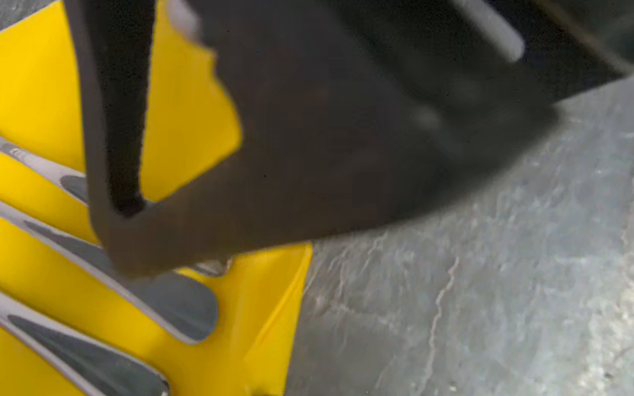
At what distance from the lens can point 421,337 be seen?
0.541 ft

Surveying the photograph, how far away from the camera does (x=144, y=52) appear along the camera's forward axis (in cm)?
7.1

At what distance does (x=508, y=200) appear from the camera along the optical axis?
0.568ft

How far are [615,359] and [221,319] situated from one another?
0.112m

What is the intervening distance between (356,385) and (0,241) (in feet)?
0.427

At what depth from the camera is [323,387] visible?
16.2cm

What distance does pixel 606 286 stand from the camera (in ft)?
0.548

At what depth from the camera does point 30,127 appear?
0.183m

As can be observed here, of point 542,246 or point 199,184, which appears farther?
point 542,246

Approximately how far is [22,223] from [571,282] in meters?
0.179

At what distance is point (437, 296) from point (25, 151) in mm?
151

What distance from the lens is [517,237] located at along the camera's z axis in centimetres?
17.1

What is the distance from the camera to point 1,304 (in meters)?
0.166

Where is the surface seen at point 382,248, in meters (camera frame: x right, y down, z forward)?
(0.019, 0.014, 0.170)

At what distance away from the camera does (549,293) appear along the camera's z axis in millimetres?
167

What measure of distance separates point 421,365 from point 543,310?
0.126 ft

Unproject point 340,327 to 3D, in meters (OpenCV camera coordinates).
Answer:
(0.006, 0.036, 0.166)

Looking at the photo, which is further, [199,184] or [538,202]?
[538,202]

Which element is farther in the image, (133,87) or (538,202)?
(538,202)

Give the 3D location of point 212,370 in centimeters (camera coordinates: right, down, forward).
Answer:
(-3.4, 4.9, 16.3)

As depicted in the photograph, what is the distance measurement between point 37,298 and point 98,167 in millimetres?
114
